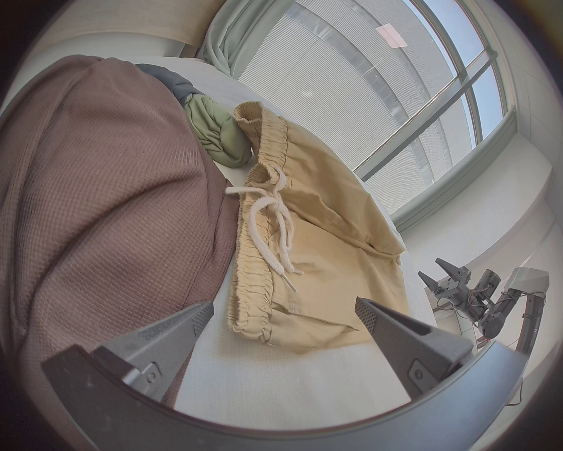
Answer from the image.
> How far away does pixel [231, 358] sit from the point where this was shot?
Looks like 7.9 cm.
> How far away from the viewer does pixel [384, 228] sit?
The depth is 23.4 cm.
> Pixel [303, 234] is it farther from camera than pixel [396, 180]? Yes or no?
no
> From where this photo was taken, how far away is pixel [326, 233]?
About 22.7 cm from the camera.
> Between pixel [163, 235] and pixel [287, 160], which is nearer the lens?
Should be pixel [163, 235].
